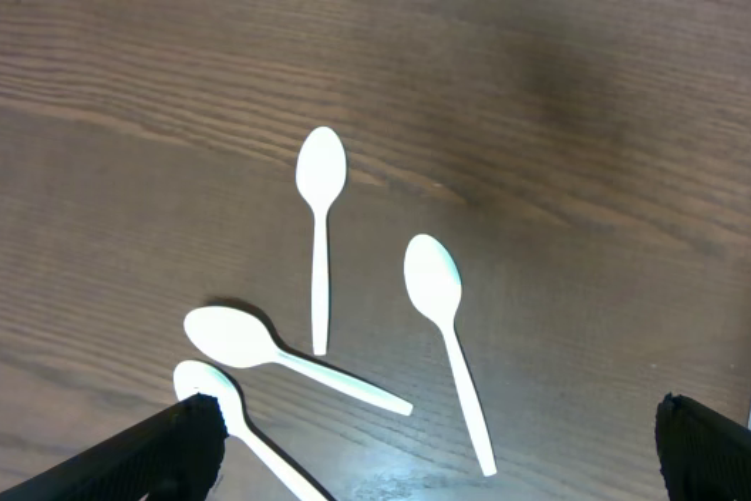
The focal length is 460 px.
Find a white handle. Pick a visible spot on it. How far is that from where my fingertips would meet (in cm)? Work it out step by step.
Where the fingertips would meet: at (429, 420), depth ≈ 9.5 cm
White handle: at (467, 393), depth ≈ 31.5 cm
Ahead = object depth - fingertip depth = 31.5 - 9.5 = 22.0 cm
Right of the fingertips ≈ 2.3 cm
Down from the fingertips ≈ 5.9 cm
Total distance = √(ahead² + right² + down²) = √(22.0² + 2.3² + 5.9²) = 22.9 cm
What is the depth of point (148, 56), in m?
0.370
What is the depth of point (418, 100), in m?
0.349
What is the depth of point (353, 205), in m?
0.340
